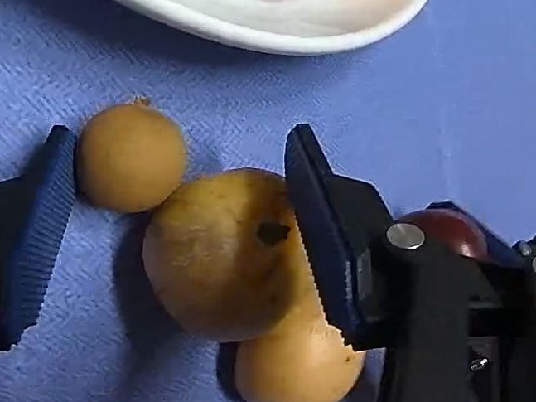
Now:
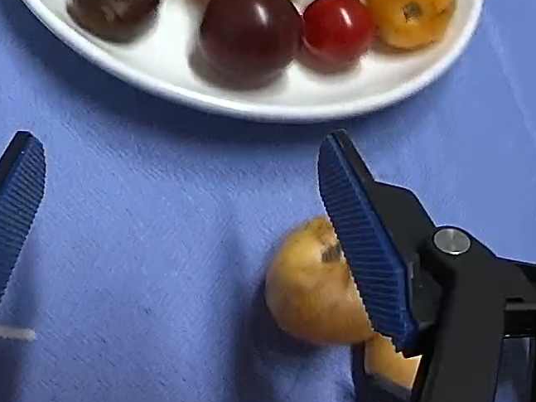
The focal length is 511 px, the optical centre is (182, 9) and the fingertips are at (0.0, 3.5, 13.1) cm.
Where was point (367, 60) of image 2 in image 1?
out of view
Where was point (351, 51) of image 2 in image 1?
out of view
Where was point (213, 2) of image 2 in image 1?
out of view
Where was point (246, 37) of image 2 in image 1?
out of view
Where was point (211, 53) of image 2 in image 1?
out of view
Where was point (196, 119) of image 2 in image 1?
out of view
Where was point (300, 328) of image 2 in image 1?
[184, 311]
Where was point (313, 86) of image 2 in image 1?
out of view
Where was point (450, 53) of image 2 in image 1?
[408, 10]
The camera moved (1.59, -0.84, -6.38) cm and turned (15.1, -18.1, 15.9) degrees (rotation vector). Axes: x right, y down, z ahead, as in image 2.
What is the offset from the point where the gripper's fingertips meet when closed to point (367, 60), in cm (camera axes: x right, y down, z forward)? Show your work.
In image 1: out of view, so can't triangulate
Depth ≈ 22.1 cm
Right of the camera ≈ 8.4 cm
Down from the camera ≈ 2.3 cm
Offset = (right, down, depth) - fingertips = (8.4, 2.3, 22.1) - (0.0, 3.5, 13.1) = (8.4, -1.2, 9.0) cm
Would closing now pinch that exact spot? no
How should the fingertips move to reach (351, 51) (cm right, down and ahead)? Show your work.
In image 1: out of view, so can't triangulate
Depth ≈ 20.3 cm
Right of the camera ≈ 7.0 cm
Down from the camera ≈ 1.8 cm
Offset = (right, down, depth) - fingertips = (7.0, 1.8, 20.3) - (0.0, 3.5, 13.1) = (7.0, -1.7, 7.2) cm
Would closing now pinch that exact spot? no
